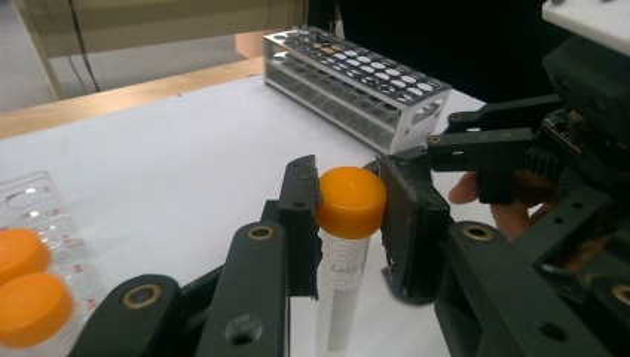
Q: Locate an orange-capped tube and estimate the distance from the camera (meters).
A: column 345, row 223, 0.100 m
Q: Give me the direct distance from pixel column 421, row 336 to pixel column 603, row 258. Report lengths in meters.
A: 0.149 m
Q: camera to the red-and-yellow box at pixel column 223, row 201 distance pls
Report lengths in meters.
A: I don't see the red-and-yellow box anywhere in the frame.
